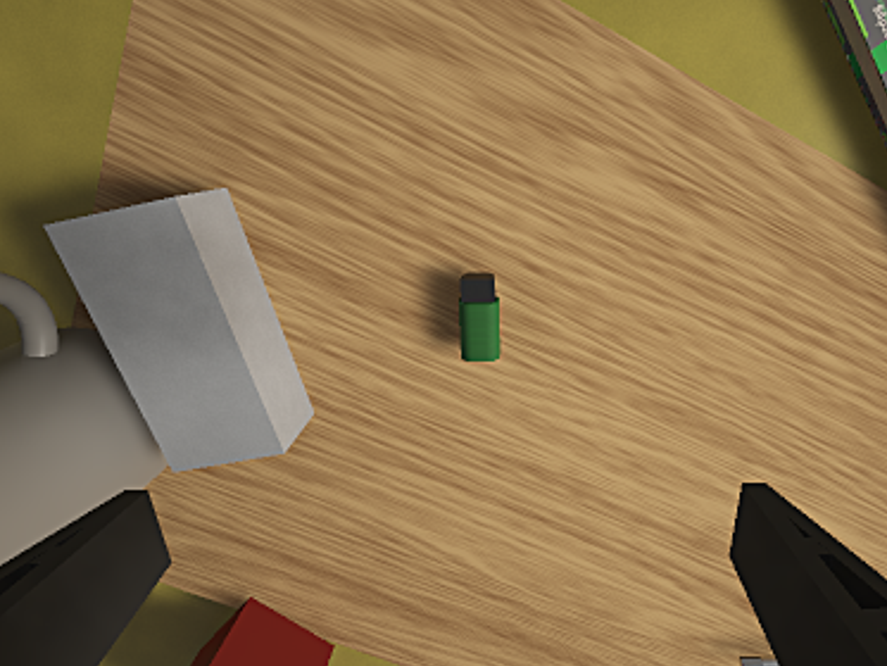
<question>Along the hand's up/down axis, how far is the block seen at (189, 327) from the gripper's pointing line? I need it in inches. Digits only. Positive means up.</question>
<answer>+0.1</answer>
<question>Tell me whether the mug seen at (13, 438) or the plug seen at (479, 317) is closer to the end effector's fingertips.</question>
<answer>plug</answer>
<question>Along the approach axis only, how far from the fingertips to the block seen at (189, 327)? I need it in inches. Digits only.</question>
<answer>3.7</answer>
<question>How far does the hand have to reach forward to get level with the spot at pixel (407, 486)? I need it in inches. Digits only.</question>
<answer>4.8</answer>
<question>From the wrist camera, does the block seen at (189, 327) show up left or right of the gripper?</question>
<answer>left</answer>
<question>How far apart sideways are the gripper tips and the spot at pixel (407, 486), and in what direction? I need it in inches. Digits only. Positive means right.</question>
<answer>-1.5</answer>
